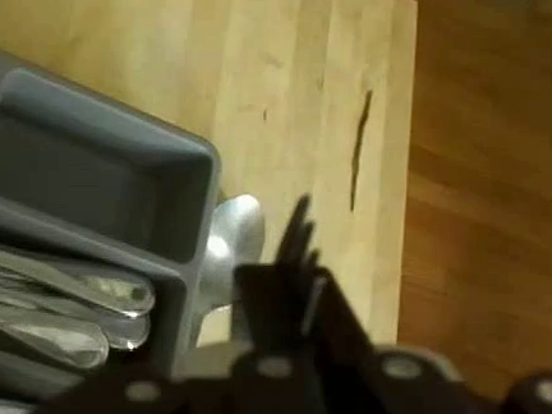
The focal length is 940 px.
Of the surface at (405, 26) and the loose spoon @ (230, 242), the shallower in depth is the loose spoon @ (230, 242).
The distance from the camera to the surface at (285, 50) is 22.8 in.
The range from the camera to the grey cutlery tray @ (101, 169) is 18.6 in.
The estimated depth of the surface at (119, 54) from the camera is 20.1 in.
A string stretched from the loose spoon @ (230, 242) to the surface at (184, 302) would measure 2.5 in.
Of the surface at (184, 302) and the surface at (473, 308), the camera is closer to the surface at (184, 302).
